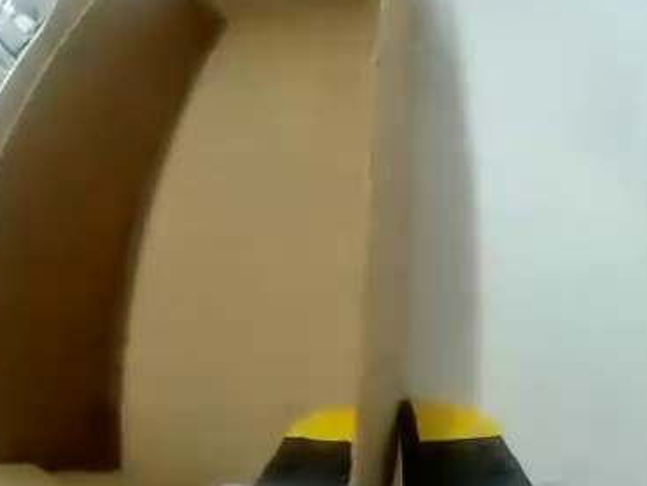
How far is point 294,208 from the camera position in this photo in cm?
16.3

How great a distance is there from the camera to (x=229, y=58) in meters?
0.217

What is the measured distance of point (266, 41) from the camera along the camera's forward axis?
0.696 ft

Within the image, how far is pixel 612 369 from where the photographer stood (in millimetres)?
102

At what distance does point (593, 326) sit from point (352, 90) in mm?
156

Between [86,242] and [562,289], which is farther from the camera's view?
[86,242]

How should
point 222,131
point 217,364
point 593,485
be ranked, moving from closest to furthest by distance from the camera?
1. point 593,485
2. point 217,364
3. point 222,131

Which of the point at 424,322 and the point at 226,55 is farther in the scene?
the point at 226,55

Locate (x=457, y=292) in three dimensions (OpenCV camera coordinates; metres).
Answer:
(0.050, 0.019, 0.132)

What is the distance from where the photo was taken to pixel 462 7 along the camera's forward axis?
18.3 cm

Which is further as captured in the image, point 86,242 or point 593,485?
point 86,242

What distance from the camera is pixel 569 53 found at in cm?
15.1

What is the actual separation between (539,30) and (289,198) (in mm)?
171

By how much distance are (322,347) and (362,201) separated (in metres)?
0.062

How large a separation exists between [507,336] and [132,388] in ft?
0.571

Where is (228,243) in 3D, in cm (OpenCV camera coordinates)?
(-4.4, 0.0, 16.6)

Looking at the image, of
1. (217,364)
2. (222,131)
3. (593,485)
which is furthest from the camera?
(222,131)

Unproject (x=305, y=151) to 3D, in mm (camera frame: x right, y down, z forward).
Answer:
(-9, -43, 172)

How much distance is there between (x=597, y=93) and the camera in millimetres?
139

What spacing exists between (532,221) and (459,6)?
0.488 ft

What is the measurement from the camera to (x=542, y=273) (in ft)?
0.406

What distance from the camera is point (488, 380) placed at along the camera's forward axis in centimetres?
11.8

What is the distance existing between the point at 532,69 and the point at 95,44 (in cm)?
23.2
